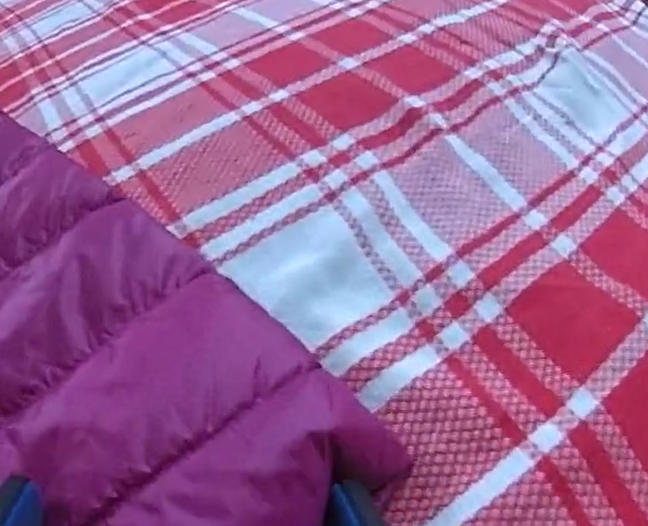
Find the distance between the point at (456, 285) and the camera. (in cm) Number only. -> 14.6
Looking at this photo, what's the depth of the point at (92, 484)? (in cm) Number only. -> 9.5
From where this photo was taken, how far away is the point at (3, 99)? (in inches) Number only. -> 9.9
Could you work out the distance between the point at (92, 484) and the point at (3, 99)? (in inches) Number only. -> 9.9
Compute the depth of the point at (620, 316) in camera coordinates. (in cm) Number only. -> 13.0
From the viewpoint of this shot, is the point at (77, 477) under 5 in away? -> yep
